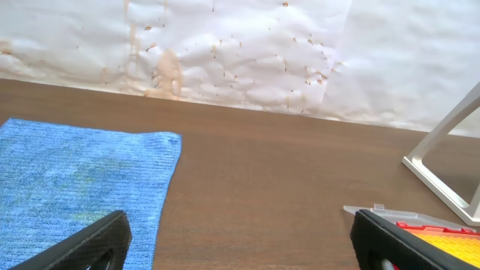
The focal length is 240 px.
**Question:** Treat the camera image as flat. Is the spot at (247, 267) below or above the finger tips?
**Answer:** below

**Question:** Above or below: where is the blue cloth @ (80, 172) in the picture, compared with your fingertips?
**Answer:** above

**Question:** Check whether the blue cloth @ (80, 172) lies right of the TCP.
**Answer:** no

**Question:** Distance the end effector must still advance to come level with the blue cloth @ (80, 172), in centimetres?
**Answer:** approximately 19.0 centimetres

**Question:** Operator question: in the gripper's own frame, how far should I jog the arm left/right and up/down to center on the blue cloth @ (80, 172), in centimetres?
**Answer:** 22.5 centimetres left, then 12.0 centimetres down

